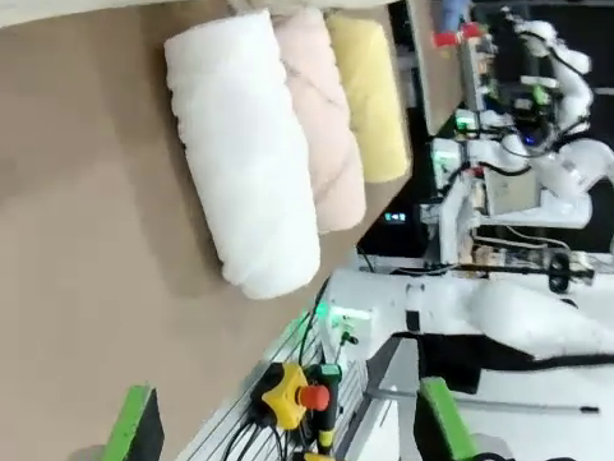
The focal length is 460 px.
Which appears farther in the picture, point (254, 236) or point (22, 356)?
point (254, 236)

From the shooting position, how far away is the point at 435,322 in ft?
2.687

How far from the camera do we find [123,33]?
279mm

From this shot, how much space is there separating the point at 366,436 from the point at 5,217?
100.9cm

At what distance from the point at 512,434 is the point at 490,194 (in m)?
1.518

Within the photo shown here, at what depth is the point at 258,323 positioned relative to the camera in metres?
0.426

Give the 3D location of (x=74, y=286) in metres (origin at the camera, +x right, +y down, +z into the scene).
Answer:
(-0.136, 0.031, 0.246)

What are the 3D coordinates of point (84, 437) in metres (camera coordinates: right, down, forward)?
(-0.137, 0.127, 0.243)

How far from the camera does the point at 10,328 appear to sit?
205mm

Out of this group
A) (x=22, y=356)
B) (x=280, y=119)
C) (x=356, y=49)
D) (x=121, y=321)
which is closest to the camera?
(x=22, y=356)

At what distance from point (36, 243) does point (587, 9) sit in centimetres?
435.1

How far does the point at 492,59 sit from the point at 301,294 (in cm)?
417.0

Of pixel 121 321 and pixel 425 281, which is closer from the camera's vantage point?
pixel 121 321

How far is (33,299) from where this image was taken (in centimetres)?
22.0

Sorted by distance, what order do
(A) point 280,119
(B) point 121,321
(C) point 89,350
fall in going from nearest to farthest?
(C) point 89,350, (B) point 121,321, (A) point 280,119

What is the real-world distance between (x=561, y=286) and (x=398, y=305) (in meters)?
1.277

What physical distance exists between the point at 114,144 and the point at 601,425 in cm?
297.4

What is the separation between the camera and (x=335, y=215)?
0.451m

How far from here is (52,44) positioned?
22.9 centimetres

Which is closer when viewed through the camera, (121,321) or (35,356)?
(35,356)

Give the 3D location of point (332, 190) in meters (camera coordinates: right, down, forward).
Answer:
(0.024, -0.038, 0.440)

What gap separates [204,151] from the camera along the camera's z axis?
31.2cm

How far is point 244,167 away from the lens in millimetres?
313
